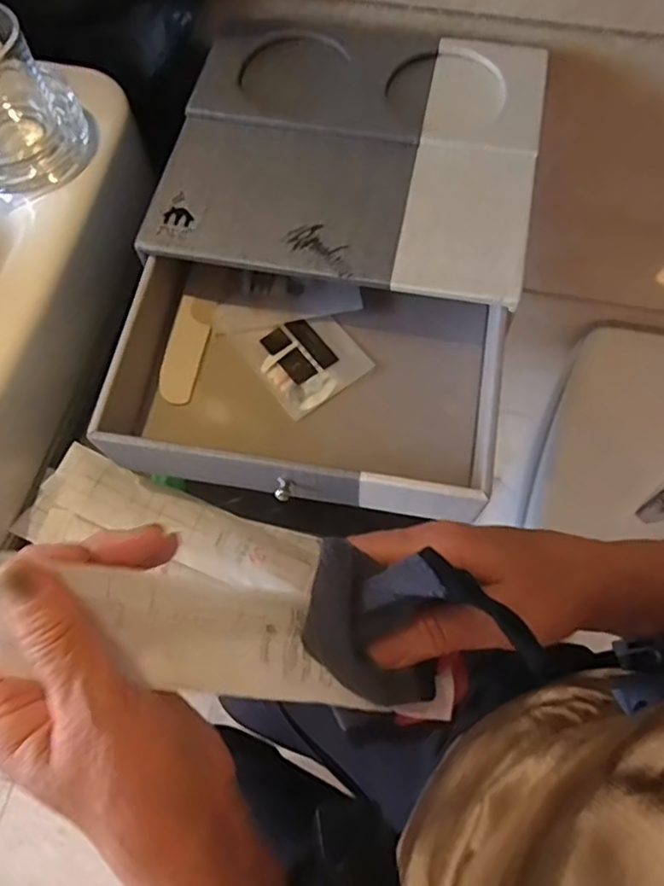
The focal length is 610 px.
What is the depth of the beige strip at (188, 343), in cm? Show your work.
Endpoints: (202, 299), (169, 404)
True span ≈ 7.8 cm
Span in pixels = √((202 − 169)² + (404 − 299)²) = 110 px
Depth = focal length × true span ÷ span in pixels = 610 × 7.8 ÷ 110 = 43.3 cm
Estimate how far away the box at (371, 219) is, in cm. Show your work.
Endpoints: (353, 30), (282, 499)
True span ≈ 33.1 cm
Span in pixels = √((353 − 282)² + (499 − 30)²) = 474 px
Depth = focal length × true span ÷ span in pixels = 610 × 33.1 ÷ 474 = 42.6 cm
